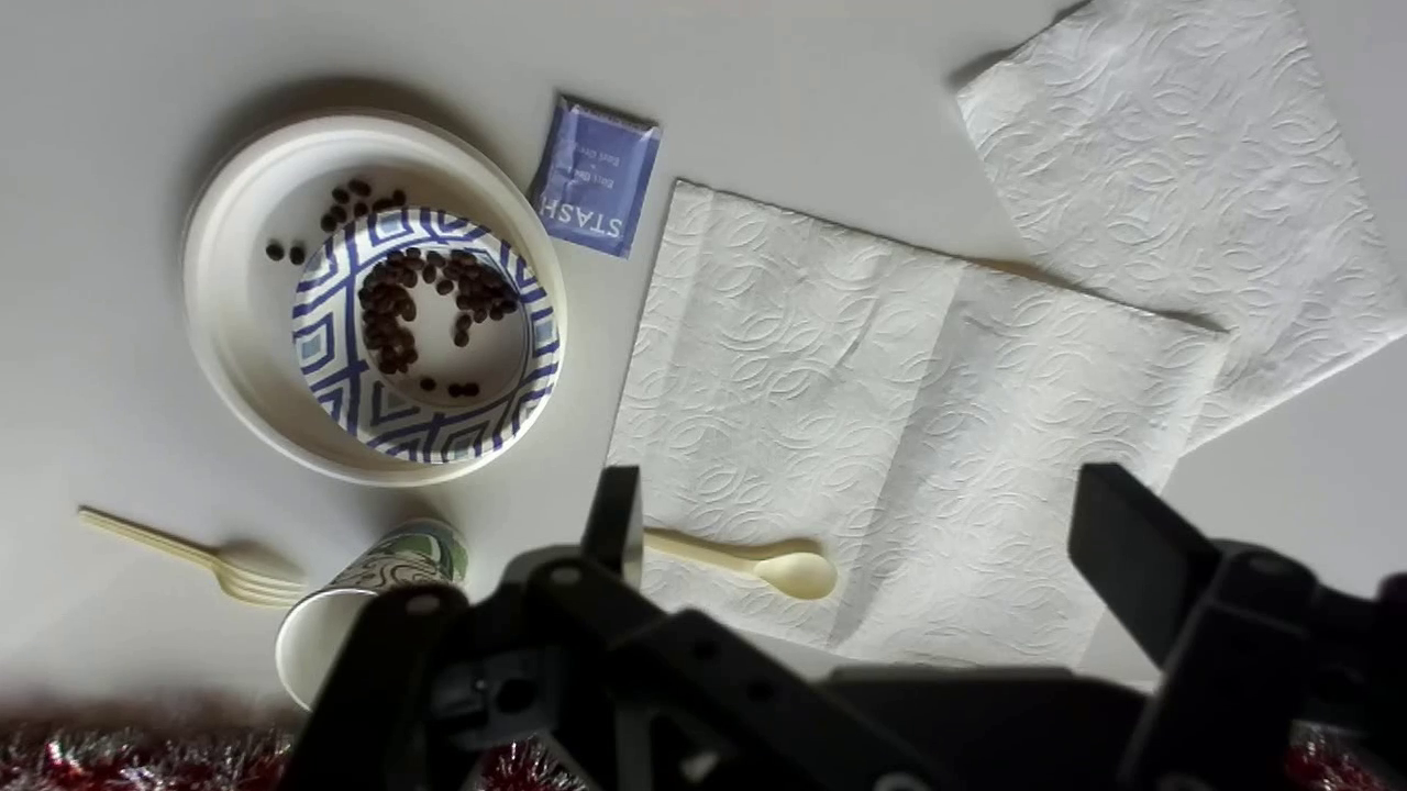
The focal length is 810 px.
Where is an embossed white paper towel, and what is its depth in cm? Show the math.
Location: (882, 391)
Edge pixels: (842, 653), (953, 258)
Size in pixels = √((953 − 842)² + (653 − 258)²) = 410 px
Actual size ≈ 27.8 cm
Distance from the camera = focal length × actual size ÷ size in pixels = 810 × 27.8 ÷ 410 = 54.9 cm
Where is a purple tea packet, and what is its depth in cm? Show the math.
Location: (602, 144)
Edge pixels: (574, 242), (612, 112)
Size in pixels = √((612 − 574)² + (242 − 112)²) = 135 px
Actual size ≈ 7.7 cm
Distance from the camera = focal length × actual size ÷ size in pixels = 810 × 7.7 ÷ 135 = 46.2 cm
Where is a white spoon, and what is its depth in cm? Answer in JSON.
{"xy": [788, 564], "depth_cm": 53.7}
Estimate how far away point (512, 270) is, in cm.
44.8
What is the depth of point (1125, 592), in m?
0.140
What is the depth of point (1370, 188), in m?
0.466
